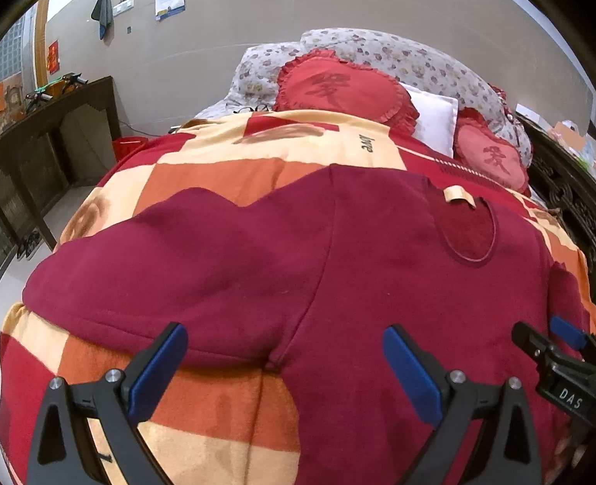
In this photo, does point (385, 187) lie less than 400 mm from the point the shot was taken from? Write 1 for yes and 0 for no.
1
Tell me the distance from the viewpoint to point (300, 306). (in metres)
Roughly 0.154 m from the viewpoint.
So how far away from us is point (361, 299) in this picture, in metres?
The depth is 0.165 m.
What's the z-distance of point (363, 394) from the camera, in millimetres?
Close to 123 mm.
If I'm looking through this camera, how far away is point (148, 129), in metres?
It's 1.145 m away.
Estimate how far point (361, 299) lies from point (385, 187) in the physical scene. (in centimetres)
I'd say 11.9 cm.
